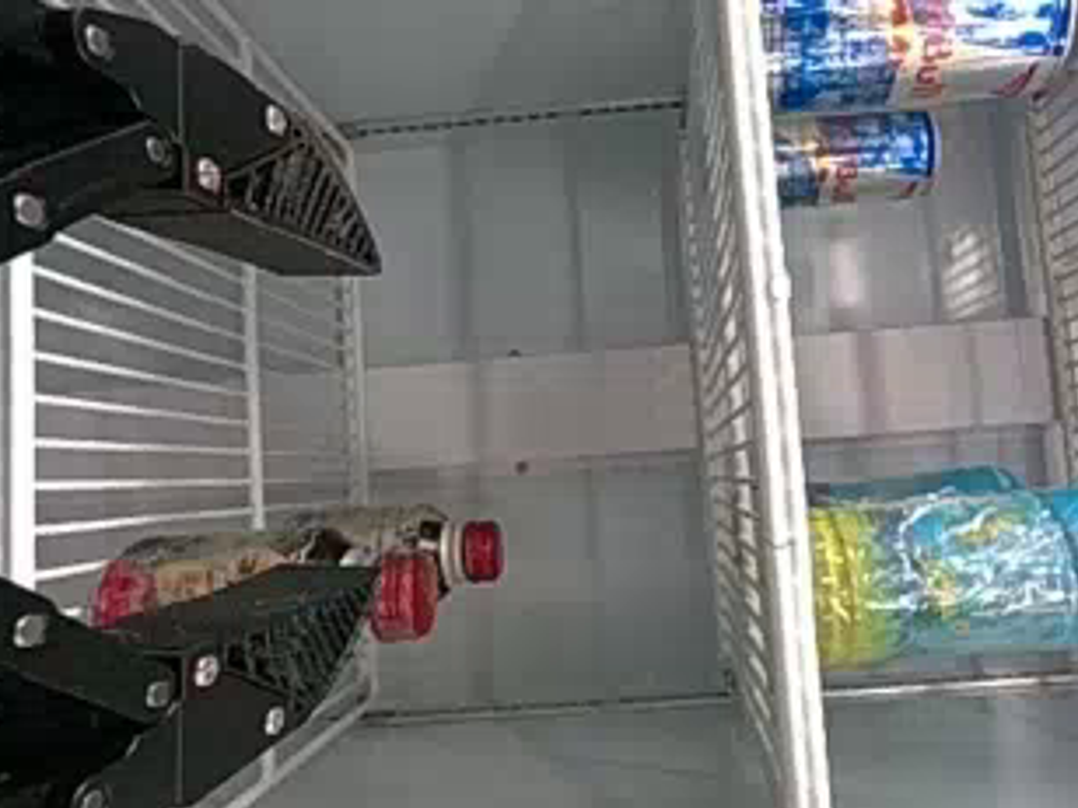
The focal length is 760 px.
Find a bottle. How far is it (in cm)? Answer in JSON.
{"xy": [1076, 568], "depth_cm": 29.5}
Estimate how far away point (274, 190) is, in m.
0.144
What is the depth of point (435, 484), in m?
0.625
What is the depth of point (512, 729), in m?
0.545
